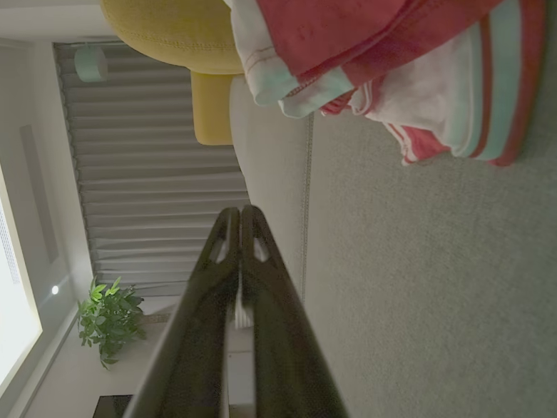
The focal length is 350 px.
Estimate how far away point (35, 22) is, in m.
2.184
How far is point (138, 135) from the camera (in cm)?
387.2
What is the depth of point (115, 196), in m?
4.049
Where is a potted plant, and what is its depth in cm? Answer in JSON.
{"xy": [111, 313], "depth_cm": 351.4}
